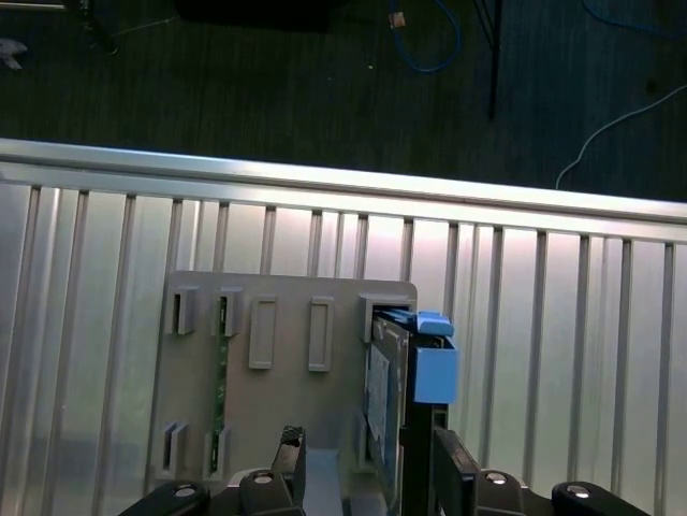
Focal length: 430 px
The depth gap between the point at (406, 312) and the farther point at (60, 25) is 876 millimetres.
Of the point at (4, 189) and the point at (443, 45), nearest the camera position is the point at (4, 189).
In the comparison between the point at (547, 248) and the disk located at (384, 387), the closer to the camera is the disk located at (384, 387).
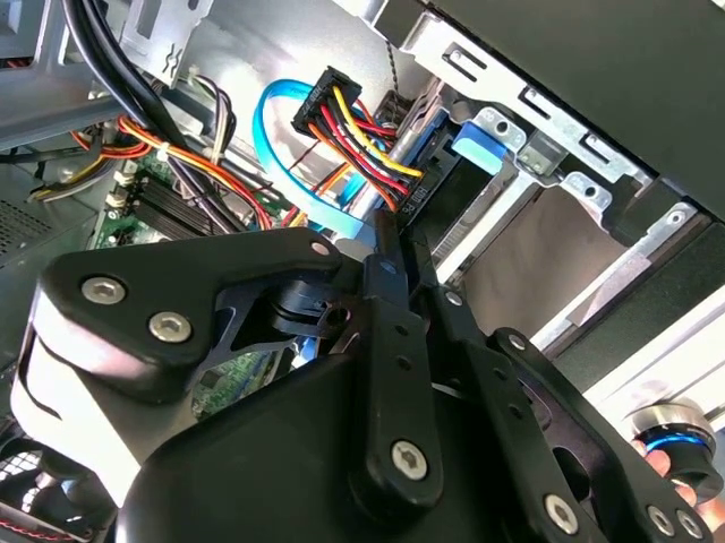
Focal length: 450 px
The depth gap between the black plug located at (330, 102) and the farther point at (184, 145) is 78 millimetres.
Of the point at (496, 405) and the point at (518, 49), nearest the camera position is the point at (496, 405).
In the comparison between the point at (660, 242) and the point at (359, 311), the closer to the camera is the point at (359, 311).
